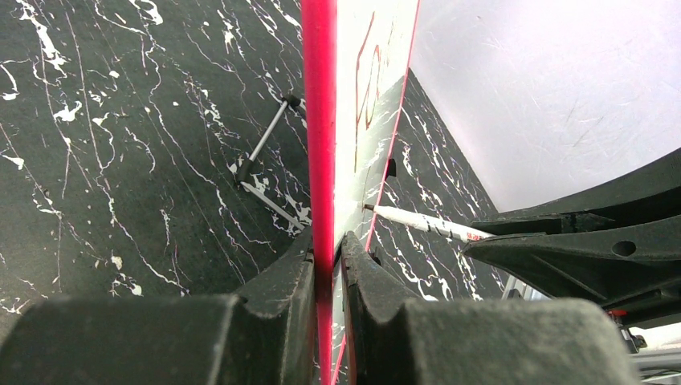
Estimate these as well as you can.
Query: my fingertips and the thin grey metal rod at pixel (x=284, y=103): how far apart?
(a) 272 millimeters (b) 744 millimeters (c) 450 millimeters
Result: a
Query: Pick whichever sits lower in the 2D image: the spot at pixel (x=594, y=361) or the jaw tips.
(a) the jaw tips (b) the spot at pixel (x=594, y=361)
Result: b
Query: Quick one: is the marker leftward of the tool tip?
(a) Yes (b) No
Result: b
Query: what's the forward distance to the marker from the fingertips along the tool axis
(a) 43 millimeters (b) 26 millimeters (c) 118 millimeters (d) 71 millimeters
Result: a
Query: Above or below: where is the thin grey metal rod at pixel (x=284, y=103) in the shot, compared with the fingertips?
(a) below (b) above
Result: b
